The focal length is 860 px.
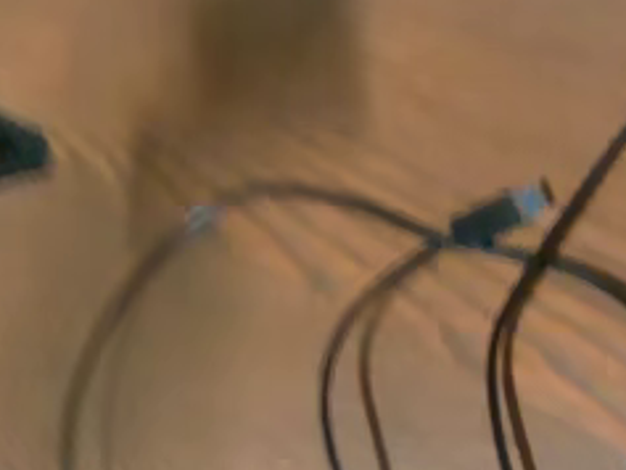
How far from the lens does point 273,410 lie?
40.2 centimetres

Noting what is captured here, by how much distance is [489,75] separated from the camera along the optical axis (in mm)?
389

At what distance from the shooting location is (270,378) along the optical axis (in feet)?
1.339

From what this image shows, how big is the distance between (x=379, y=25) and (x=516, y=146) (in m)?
0.108

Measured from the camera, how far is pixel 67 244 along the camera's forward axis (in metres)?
0.531

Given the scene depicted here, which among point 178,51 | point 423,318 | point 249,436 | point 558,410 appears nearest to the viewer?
point 558,410

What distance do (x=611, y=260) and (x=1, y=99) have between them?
0.472 metres

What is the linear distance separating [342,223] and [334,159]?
35 mm

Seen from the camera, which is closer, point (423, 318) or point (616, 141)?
point (616, 141)

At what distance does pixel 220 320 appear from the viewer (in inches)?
17.22

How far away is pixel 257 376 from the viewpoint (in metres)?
0.413

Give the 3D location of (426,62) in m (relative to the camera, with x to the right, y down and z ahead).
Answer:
(0.053, -0.082, 0.412)

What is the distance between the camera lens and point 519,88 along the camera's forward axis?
0.379 meters

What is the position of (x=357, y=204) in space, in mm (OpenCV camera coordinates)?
(21, -14, 409)

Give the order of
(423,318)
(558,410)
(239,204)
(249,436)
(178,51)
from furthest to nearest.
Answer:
(178,51) → (239,204) → (249,436) → (423,318) → (558,410)

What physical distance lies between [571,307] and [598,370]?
2.6cm

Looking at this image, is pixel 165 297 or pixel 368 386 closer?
pixel 368 386

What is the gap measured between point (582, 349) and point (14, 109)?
44.9 centimetres

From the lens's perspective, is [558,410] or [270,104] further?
[270,104]

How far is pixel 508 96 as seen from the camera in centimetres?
38.0

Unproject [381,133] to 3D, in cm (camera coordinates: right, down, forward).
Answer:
(3.2, -4.8, 41.5)

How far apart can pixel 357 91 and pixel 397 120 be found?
0.032m

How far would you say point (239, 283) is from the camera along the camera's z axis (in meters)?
0.438
